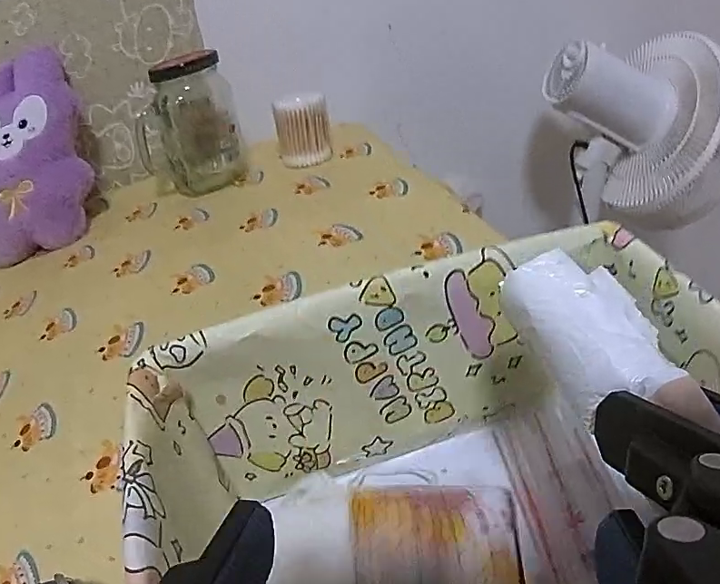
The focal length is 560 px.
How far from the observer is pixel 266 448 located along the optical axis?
0.695ft

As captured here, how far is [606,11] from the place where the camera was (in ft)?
2.408

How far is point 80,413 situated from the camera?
1.038 feet

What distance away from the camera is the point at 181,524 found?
0.147 metres

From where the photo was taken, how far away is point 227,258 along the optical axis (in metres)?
0.443

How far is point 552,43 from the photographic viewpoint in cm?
73.8

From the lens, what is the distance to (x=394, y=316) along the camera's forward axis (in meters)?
0.202

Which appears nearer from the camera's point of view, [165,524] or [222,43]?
[165,524]

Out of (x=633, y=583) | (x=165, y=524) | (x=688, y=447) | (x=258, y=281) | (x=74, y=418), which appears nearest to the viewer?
(x=633, y=583)

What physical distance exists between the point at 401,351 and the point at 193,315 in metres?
0.221

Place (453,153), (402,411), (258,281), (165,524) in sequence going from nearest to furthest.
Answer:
(165,524) → (402,411) → (258,281) → (453,153)

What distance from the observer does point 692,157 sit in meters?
0.574

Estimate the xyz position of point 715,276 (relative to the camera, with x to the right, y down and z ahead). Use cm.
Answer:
(82.8, -6.0, 112.9)

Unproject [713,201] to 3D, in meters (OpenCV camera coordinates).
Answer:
(0.427, -0.125, 0.585)

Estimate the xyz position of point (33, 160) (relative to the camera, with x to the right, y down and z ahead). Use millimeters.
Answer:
(-337, -143, 494)

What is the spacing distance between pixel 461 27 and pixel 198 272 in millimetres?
500

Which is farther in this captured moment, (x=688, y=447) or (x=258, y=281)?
(x=258, y=281)

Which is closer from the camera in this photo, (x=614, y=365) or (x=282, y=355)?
(x=614, y=365)

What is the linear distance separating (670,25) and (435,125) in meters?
0.475

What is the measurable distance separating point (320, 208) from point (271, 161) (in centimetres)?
16.0

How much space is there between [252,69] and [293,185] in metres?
0.199

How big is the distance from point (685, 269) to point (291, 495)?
1.162 meters

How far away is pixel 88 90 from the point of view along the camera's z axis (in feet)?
1.886
